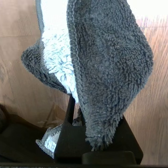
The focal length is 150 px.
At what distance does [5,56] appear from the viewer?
43.8 cm

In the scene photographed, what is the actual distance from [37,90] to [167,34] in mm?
422

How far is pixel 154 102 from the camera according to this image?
1.706 ft

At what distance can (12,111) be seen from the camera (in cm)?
52.4

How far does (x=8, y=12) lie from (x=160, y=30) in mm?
415

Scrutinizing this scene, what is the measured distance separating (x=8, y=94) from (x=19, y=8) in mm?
275

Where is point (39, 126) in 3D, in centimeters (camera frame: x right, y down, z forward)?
(-16.6, 15.6, 55.2)

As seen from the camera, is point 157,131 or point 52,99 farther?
point 157,131

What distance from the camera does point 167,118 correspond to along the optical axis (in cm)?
54.9

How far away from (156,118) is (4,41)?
1.848 ft

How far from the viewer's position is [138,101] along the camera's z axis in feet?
1.699

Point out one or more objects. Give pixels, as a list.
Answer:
- cloth [105,58]

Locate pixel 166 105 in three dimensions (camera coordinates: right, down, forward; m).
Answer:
(0.282, 0.075, 0.527)

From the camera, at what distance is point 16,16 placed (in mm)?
392

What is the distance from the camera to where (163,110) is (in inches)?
21.08

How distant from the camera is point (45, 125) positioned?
1.807ft

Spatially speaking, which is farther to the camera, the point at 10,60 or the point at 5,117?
the point at 5,117

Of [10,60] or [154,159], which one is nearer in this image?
[10,60]
